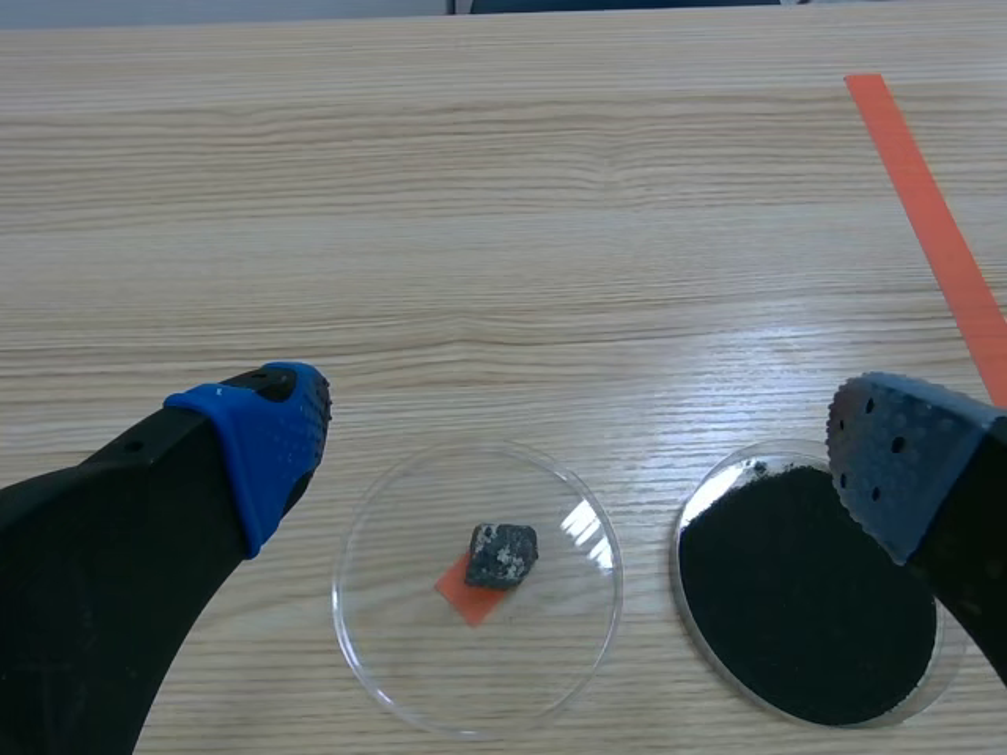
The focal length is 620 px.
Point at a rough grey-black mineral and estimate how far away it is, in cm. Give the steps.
Position in the image: (501, 549)
Edges: (469, 552), (535, 560)
Size in pixels = sqrt((535 - 469)^2 + (560 - 552)^2) = 66 px
Real size: about 2.0 cm
Depth = focal length * real size / size in pixels = 620 * 2.0 / 66 = 18.8 cm
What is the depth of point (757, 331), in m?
0.24
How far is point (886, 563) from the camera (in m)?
0.20
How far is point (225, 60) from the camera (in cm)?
32.6
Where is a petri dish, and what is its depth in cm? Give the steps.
Position in the image: (491, 680)
Edges: (348, 537), (611, 642)
Size in pixels = sqrt((611 - 348)^2 + (642 - 537)^2) = 283 px
Real size: about 9.1 cm
Depth = focal length * real size / size in pixels = 620 * 9.1 / 283 = 19.9 cm
